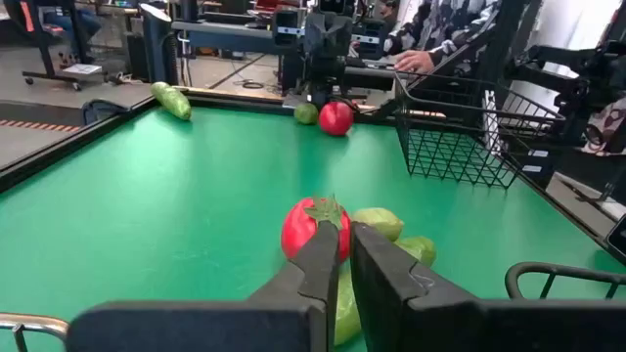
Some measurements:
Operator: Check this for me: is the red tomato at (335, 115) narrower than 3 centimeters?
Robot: No
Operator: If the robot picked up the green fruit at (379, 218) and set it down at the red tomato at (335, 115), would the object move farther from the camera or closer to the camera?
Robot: farther
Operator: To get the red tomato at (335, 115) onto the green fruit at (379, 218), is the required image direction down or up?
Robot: down
